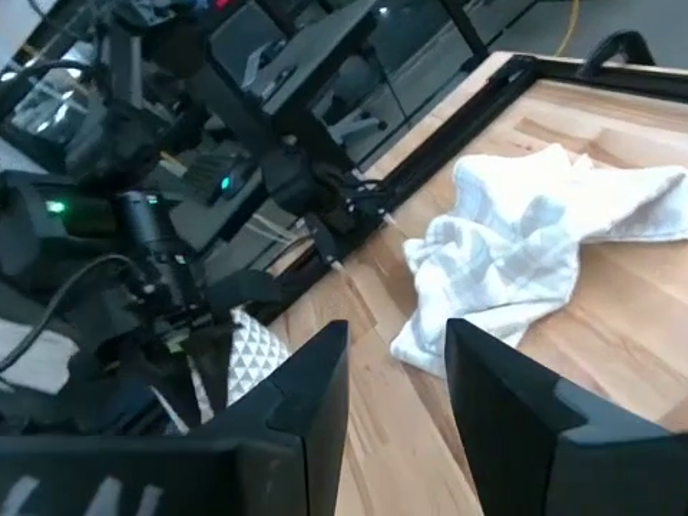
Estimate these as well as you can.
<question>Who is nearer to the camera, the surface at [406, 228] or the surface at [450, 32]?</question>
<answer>The surface at [406, 228].</answer>
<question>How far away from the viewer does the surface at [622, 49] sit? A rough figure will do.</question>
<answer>~574 mm.</answer>
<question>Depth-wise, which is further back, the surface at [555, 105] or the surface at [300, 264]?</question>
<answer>The surface at [300, 264].</answer>
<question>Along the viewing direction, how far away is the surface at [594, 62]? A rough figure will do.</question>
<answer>~586 mm.</answer>
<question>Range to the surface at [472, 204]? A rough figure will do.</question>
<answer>~546 mm.</answer>
